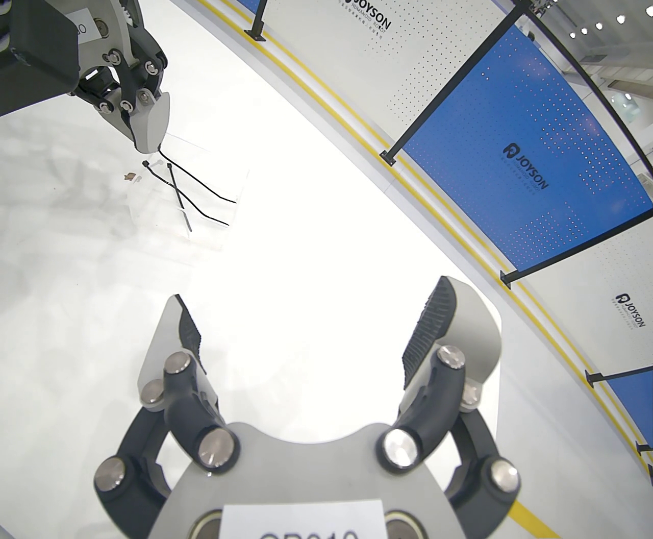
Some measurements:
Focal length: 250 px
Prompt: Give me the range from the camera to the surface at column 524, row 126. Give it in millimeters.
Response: 1354 mm

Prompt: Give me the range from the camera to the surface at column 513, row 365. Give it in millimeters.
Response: 1609 mm

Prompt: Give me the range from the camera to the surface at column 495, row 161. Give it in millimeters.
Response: 1527 mm

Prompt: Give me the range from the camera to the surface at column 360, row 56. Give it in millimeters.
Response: 1318 mm

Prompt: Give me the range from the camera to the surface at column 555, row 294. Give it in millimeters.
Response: 1897 mm

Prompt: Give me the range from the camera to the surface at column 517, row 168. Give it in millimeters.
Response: 1512 mm

